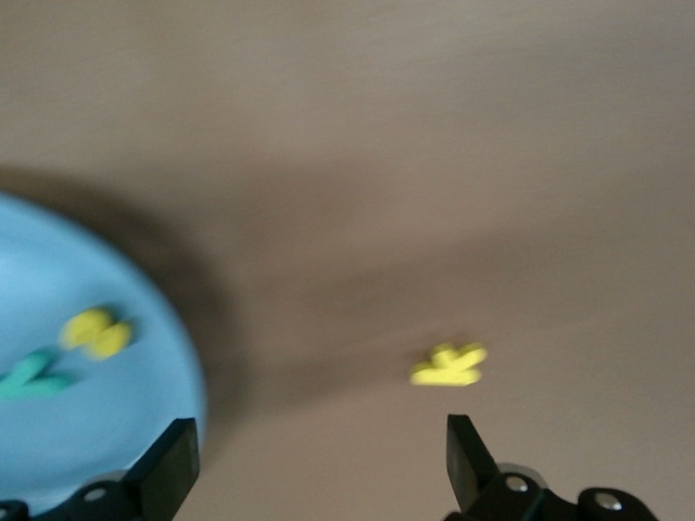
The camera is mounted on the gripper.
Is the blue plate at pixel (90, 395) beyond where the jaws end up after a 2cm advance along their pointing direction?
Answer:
yes
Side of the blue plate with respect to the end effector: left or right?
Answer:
left
